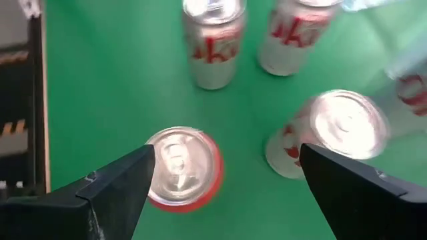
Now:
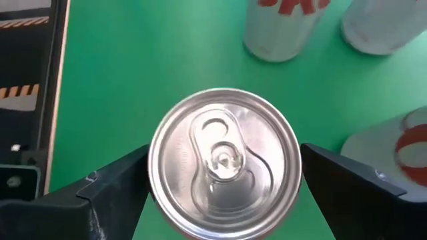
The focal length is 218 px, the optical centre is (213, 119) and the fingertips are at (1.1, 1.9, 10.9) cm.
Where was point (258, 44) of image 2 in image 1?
[200, 79]
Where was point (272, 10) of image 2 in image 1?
[201, 61]
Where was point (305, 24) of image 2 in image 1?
[226, 66]
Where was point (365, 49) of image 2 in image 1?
[275, 73]
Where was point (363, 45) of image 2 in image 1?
[273, 71]
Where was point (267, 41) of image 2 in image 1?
[204, 78]
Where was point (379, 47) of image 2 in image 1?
[282, 72]
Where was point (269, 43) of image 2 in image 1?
[206, 79]
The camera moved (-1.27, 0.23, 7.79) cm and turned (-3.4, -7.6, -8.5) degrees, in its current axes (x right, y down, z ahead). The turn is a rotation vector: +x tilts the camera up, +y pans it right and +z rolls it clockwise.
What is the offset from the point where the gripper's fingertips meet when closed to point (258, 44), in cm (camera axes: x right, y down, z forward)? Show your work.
Same point in image 1: (200, 79)
Lens distortion: small
With the camera's turn undone = (200, 79) rotated by (3.4, 7.6, 8.5) degrees = (236, 66)
Disparity in x = 236 - 258 = -22 px
Pixels from centre = 236 - 213 = 23 px
Depth = (focal length * move right - pixels from centre * move ahead) / disparity = (218 * (-1.27) - 23 * 7.79) / (-22) = (-276.86 - 179.17) / (-22) = -456.03 / (-22) = 20.7 cm
Right of the camera = (x - centre x) * depth / focal length = (258 - 213) * 20.7 / 218 = 4.3 cm
Down from the camera = (y - centre y) * depth / focal length = (44 - 119) * 20.7 / 218 = -7.1 cm
Offset = (right, down, depth) - fingertips = (4.3, -7.1, 20.7) - (1.1, 1.9, 10.9) = (3.2, -9.0, 9.8) cm
If I closed now, would that point be between the fingertips? no
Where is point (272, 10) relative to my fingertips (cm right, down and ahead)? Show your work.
Same point in image 1: (201, 61)
Lens distortion: small
With the camera's turn undone = (201, 61) rotated by (3.4, 7.6, 8.5) degrees = (240, 48)
Disparity in y = 48 - 10 = 38 px
Pixels from centre = 48 - 119 = -71 px
Depth = (focal length * move down - pixels from centre * move ahead) / disparity = (218 * 0.23 - (-71) * 7.79) / 38 = (50.14 - (-553.09)) / 38 = 603.23 / 38 = 15.9 cm
Right of the camera: about 4.4 cm
Down from the camera: about -8.1 cm
Offset = (right, down, depth) - fingertips = (4.4, -8.1, 15.9) - (1.1, 1.9, 10.9) = (3.3, -10.0, 5.0) cm
If I closed now, would that point be between the fingertips? no
